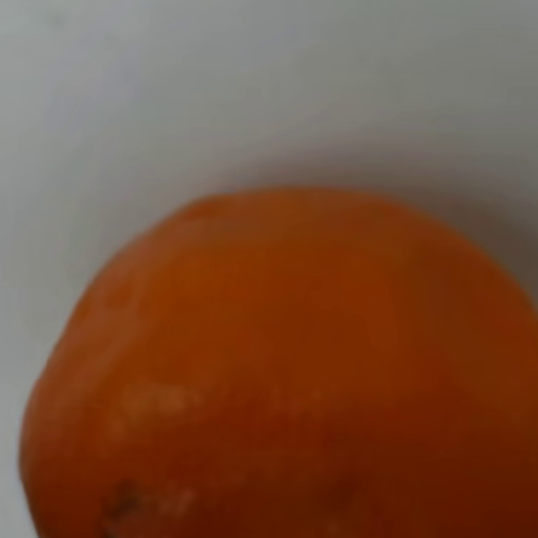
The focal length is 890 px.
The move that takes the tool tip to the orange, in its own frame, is 0.3 cm right, 2.6 cm up and 2.0 cm back.
